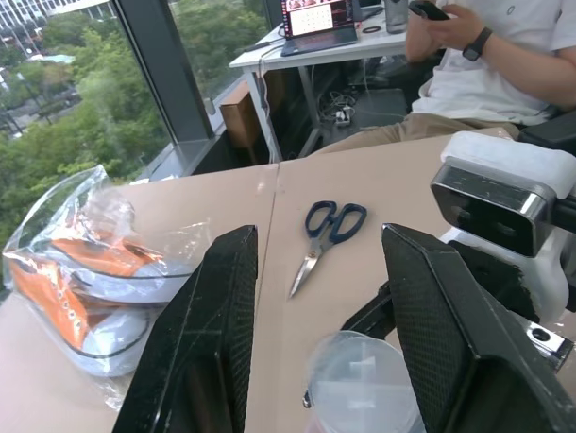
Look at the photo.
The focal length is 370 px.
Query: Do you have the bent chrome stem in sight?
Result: No.
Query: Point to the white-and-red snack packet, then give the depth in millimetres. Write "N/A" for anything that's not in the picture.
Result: N/A
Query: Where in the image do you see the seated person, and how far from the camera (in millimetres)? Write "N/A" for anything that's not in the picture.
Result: x=474, y=55, 860 mm
